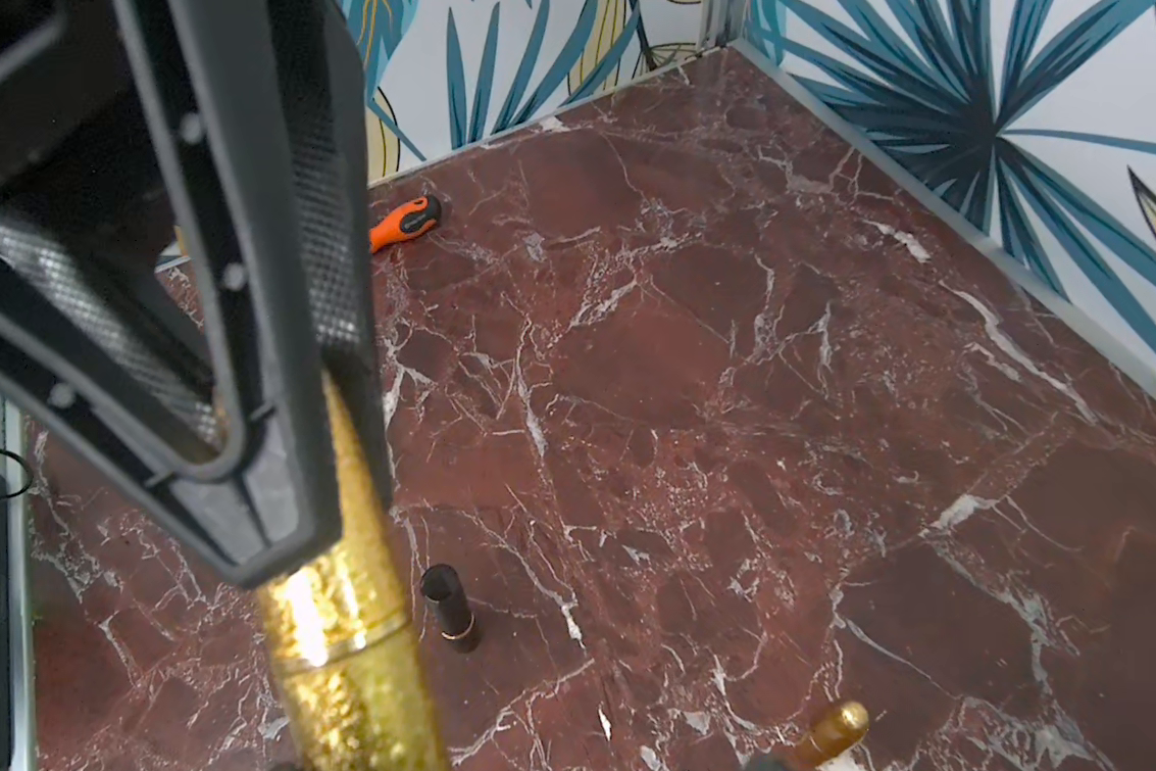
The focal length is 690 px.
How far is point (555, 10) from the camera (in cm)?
66.7
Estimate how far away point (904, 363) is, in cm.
47.9
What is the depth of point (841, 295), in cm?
51.5
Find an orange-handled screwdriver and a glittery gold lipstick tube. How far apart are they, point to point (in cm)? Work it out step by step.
Orange-handled screwdriver: at (419, 214), depth ≈ 57.6 cm
Glittery gold lipstick tube: at (338, 606), depth ≈ 8.8 cm
Difference across the image ≈ 18.2 cm
Depth difference = 57.6 - 8.8 = 48.8 cm
Straight-line distance = sqrt(difference across the image^2 + depth difference^2) = sqrt(18.2^2 + 48.8^2) = 52.1 cm
